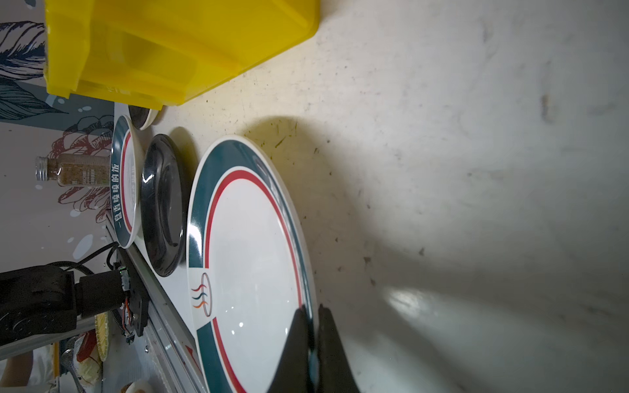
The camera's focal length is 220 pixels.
<question>Does pixel (178, 31) or pixel (144, 296) sit farther from the camera?</question>
<answer>pixel (144, 296)</answer>
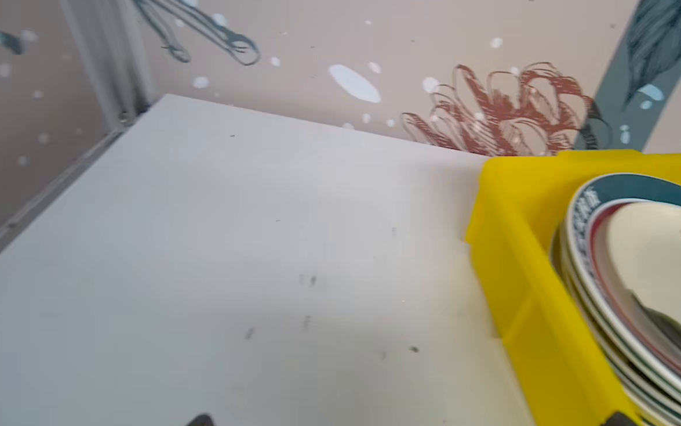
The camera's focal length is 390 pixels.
<question>Does pixel (570, 96) or pixel (211, 87) sit farther from the camera?</question>
<answer>pixel (211, 87)</answer>
